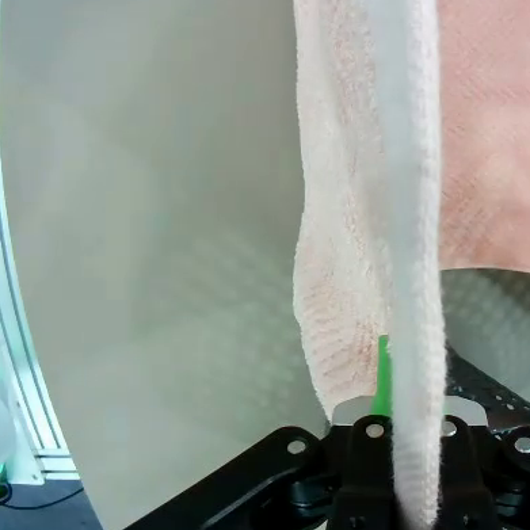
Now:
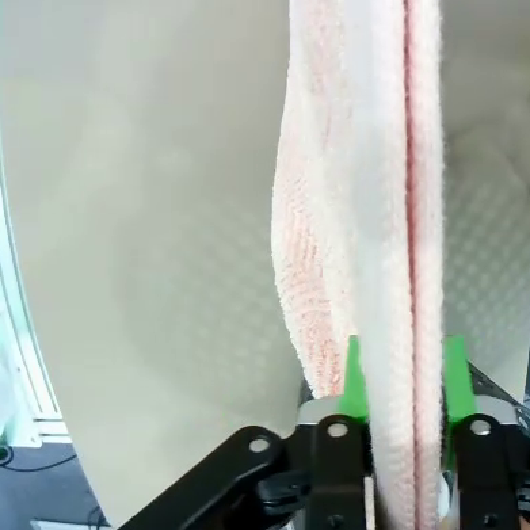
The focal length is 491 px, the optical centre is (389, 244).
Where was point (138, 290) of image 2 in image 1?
[154, 321]
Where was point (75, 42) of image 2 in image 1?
[84, 55]
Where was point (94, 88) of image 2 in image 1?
[105, 105]
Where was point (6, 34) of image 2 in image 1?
[7, 45]
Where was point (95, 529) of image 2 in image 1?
out of view
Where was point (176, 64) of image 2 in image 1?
[195, 80]
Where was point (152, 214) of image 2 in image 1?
[169, 240]
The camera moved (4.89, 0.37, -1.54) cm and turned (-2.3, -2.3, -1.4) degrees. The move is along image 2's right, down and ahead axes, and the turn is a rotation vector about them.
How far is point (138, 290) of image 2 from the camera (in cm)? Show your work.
In image 1: (154, 321)
Lens distortion: too large to triangulate
Depth by eye ~ 47.0 cm
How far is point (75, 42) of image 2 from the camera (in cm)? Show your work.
In image 1: (84, 55)
Lens distortion: too large to triangulate
Depth by eye ~ 38.8 cm
